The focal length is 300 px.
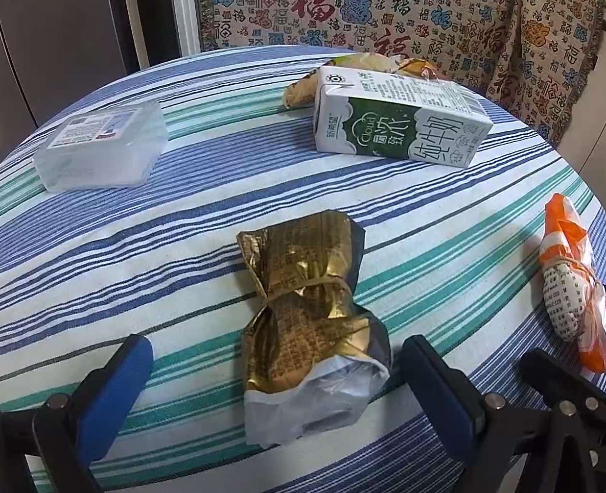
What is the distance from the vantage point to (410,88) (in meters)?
0.17

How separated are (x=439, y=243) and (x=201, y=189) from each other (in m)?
0.14

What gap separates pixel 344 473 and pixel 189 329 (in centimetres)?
8.5

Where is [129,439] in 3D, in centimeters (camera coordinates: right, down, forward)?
(-6.5, 7.5, 8.4)

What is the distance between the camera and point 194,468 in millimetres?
82

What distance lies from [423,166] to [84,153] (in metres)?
0.23

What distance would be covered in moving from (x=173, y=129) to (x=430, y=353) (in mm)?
222

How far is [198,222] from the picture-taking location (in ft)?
0.49

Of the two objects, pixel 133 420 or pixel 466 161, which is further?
pixel 466 161

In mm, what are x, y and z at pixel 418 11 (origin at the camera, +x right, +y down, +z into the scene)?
(349, -662, 614)

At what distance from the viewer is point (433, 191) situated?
181 millimetres

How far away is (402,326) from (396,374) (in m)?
0.02

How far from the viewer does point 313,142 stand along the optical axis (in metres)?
0.20

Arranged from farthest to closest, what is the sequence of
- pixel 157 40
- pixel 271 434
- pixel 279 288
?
pixel 157 40, pixel 279 288, pixel 271 434

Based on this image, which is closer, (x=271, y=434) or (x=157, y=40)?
(x=271, y=434)

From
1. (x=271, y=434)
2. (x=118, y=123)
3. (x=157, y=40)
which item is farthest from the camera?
(x=157, y=40)

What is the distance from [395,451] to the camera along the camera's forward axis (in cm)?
9.2

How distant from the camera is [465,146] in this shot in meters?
0.19

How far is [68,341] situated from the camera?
0.333 feet

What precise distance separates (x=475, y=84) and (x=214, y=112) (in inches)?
39.91

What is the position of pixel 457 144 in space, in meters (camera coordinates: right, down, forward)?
(0.111, -0.071, 0.185)

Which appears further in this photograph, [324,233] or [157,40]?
[157,40]

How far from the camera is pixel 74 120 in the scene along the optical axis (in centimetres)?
16.1
